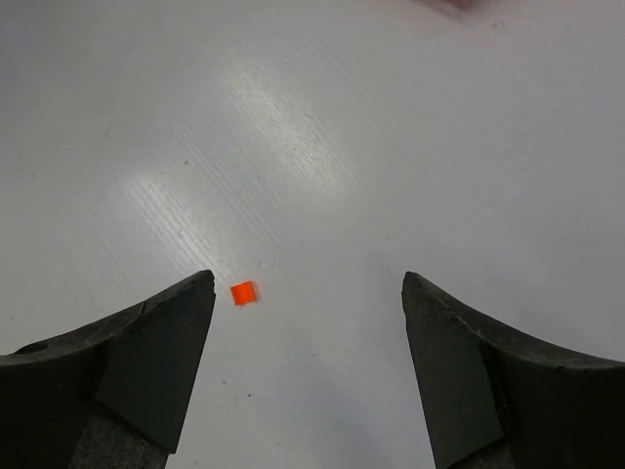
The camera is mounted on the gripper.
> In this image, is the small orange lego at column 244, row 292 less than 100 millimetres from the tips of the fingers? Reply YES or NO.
NO
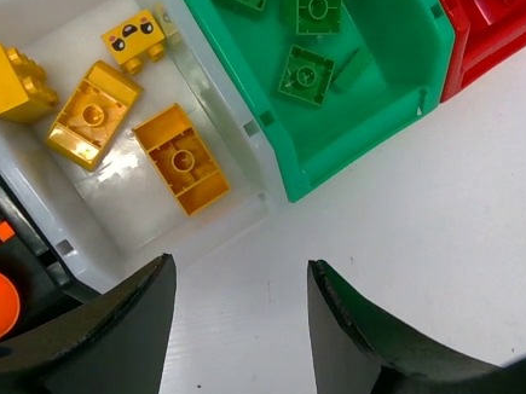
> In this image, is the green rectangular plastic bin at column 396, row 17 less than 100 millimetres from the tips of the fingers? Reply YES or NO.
NO
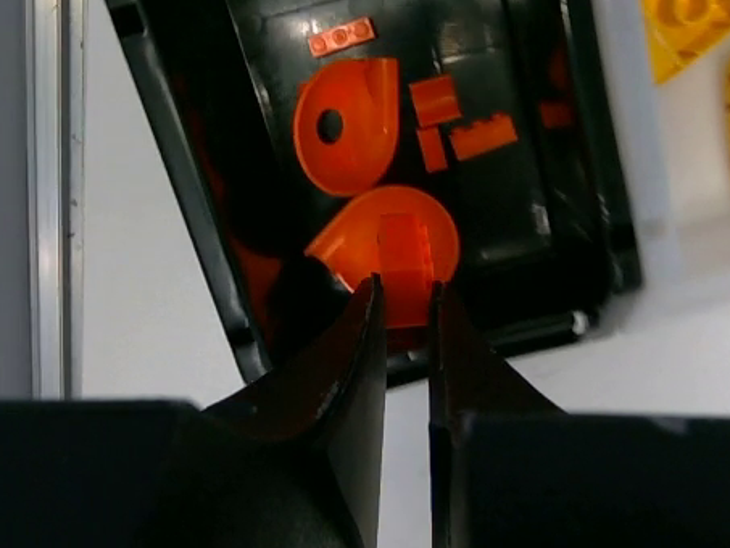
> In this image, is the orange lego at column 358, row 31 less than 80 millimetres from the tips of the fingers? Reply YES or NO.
NO
